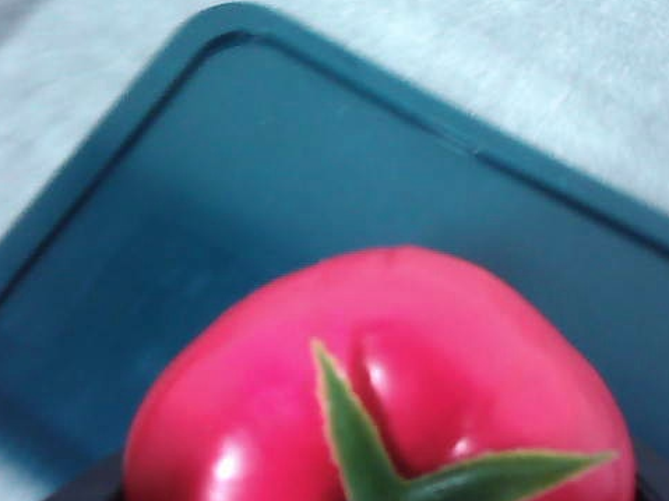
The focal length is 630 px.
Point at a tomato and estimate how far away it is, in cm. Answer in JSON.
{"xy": [460, 377], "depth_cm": 8.7}
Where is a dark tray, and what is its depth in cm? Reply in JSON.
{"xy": [261, 154], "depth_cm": 20.4}
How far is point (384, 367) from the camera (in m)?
0.09
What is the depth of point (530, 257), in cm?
19.2
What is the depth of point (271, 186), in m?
0.20
